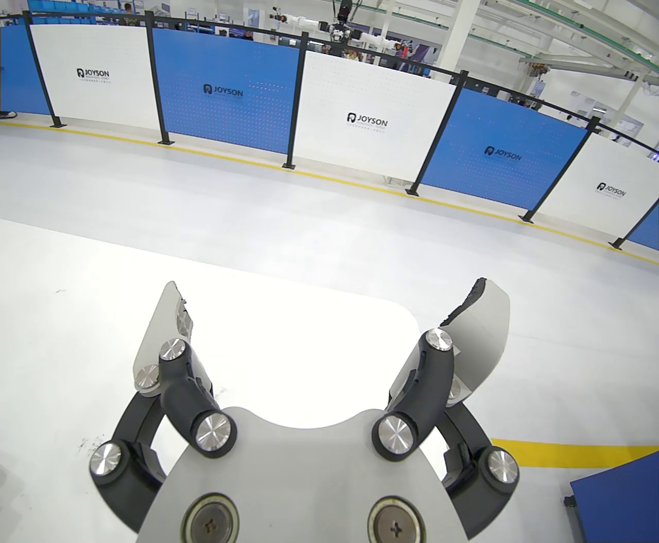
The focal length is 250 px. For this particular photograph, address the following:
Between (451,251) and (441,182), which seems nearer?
(451,251)

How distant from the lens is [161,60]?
2.179 metres

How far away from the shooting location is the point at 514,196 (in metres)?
2.672

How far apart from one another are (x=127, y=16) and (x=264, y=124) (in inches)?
60.18

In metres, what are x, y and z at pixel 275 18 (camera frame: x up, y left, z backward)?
(3.291, 0.559, -3.162)

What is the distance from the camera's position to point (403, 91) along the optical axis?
7.193 ft

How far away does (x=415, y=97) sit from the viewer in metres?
2.214

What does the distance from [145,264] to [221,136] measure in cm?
257.0

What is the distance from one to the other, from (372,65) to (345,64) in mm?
237

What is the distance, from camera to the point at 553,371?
1237 millimetres

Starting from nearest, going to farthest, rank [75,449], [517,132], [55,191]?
[75,449]
[55,191]
[517,132]

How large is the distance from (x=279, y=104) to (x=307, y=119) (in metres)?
0.290

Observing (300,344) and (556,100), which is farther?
(556,100)

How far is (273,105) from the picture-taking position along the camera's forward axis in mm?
2324

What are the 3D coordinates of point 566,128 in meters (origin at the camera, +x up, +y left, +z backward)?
(1.309, -2.455, -2.173)

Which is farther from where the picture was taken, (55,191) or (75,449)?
(55,191)

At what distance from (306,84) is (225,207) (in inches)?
55.58

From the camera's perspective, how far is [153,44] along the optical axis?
2.104 metres

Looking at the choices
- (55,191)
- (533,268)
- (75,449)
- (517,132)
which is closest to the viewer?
(75,449)

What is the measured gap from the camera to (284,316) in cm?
41.4

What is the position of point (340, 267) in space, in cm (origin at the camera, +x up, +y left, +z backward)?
(-3.7, -13.6, -158.4)

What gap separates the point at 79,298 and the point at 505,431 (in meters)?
1.499

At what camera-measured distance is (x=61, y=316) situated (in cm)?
35.1
